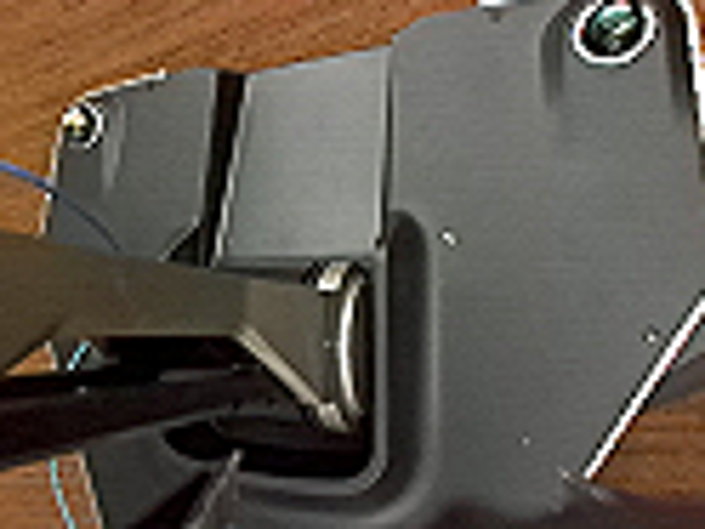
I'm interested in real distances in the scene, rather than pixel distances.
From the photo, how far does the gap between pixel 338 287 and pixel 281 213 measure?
7.08 inches

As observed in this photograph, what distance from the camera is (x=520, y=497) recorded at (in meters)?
0.361

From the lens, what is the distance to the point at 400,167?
1.437 feet

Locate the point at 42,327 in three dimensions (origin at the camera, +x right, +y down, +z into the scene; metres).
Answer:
(-0.098, 0.020, 0.157)

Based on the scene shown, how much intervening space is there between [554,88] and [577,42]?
0.036 metres

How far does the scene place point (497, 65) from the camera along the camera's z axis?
43.2cm

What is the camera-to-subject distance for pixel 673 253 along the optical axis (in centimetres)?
36.5

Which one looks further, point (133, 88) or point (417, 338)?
point (133, 88)

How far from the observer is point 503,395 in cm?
37.7

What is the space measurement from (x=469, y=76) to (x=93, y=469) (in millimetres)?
500

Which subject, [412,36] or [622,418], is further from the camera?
[412,36]

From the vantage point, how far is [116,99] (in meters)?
0.572

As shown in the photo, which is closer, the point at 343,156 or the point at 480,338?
the point at 480,338

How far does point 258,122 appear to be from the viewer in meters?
0.547

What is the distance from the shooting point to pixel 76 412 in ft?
0.609

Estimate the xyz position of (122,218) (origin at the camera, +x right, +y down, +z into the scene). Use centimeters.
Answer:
(-24.5, -4.9, 53.0)

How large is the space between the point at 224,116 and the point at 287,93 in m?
0.071

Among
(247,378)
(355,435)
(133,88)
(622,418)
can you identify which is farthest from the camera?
(133,88)

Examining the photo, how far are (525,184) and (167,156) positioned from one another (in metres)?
0.353

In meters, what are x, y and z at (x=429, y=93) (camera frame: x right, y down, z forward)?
(0.065, -0.147, 0.446)

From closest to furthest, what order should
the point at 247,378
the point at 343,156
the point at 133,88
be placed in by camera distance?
the point at 247,378 → the point at 343,156 → the point at 133,88

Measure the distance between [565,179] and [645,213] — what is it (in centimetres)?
5.8

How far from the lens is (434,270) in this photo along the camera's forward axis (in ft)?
1.339
